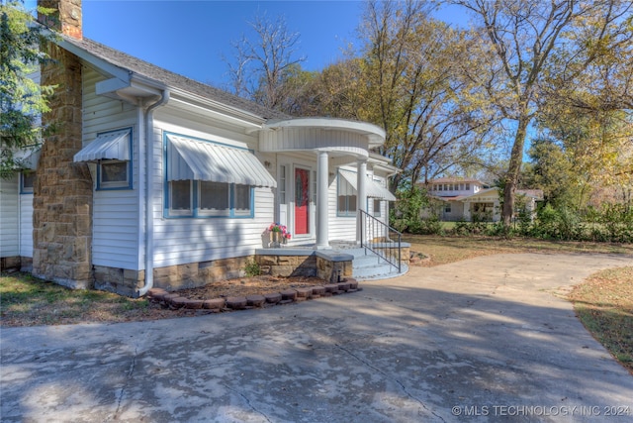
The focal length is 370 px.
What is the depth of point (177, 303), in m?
5.680
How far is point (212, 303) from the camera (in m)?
5.609
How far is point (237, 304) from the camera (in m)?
5.668
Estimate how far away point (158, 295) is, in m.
6.062
